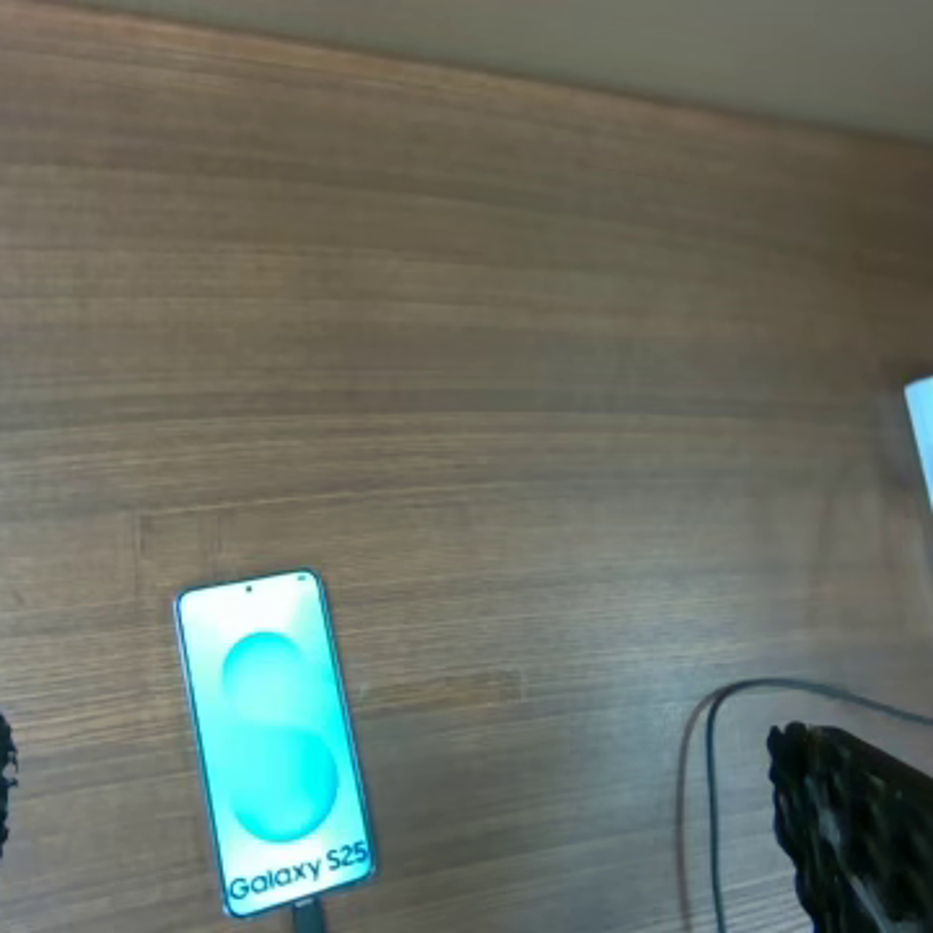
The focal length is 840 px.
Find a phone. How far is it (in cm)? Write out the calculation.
Location: (252, 623)
Edge pixels: (199, 756), (350, 729)
Apparent span = sqrt((350 - 199)^2 + (756 - 729)^2) = 153 px
Real span: about 6.9 cm
Depth = focal length * real span / apparent span = 840 * 6.9 / 153 = 37.9 cm
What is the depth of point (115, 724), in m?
0.370
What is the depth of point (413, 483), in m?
0.449
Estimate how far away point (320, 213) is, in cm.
47.0
